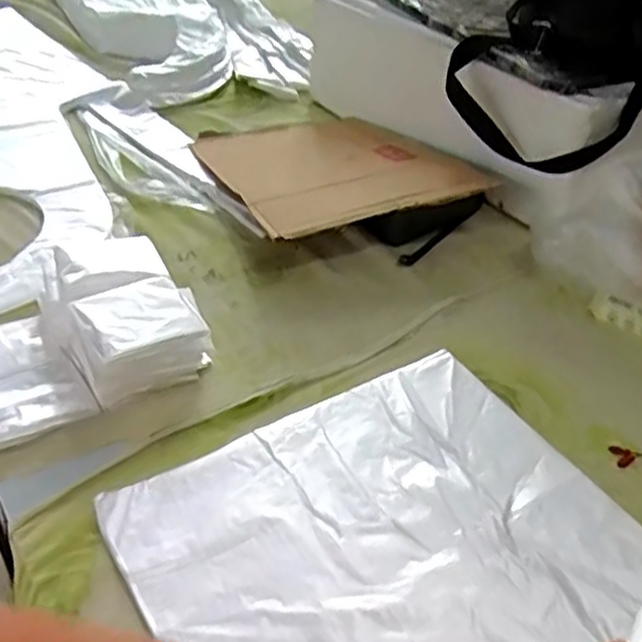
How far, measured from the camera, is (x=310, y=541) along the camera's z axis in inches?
18.19

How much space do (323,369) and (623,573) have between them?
0.884 ft

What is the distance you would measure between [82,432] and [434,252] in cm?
39.5

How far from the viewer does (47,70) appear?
105.4 cm

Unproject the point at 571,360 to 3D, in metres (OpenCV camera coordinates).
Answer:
(0.219, 0.034, 0.619)

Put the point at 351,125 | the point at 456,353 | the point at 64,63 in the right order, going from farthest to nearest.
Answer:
the point at 64,63 → the point at 351,125 → the point at 456,353

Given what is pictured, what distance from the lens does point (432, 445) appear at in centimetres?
53.0

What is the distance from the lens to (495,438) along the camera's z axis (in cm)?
53.4

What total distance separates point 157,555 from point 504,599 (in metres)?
0.22

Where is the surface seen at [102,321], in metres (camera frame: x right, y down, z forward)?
(-0.164, 0.000, 0.545)

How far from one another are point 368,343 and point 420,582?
0.753 ft

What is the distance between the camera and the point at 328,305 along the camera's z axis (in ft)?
2.17

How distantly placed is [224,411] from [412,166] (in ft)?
1.25

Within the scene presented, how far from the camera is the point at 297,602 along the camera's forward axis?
0.43m

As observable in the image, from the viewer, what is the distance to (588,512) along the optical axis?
0.49 metres

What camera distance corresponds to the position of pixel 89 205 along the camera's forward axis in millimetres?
776

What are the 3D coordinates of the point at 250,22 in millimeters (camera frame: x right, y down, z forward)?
(-124, -524, 1276)

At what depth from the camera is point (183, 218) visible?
790mm

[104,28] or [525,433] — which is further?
[104,28]

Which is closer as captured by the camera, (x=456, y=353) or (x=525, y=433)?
(x=525, y=433)

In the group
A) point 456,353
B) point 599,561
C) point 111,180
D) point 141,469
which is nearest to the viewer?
point 599,561

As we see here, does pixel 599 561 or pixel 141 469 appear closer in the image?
pixel 599 561

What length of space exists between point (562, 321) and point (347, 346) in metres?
0.21
